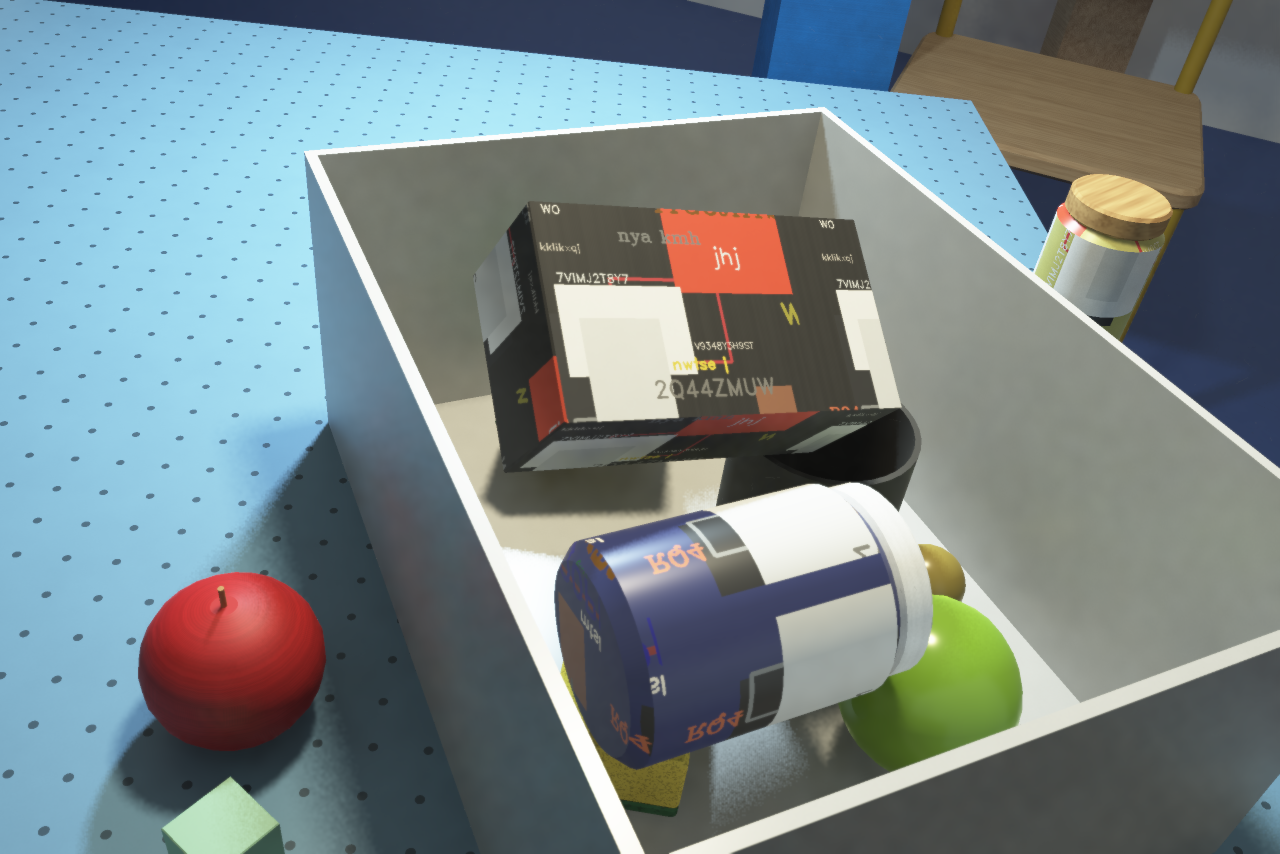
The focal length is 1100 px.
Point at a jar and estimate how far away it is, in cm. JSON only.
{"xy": [738, 617], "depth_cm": 37.1}
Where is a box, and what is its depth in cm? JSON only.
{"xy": [677, 336], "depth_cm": 42.0}
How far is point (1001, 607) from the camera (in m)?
0.577
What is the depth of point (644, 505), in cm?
61.2
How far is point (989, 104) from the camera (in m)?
1.588
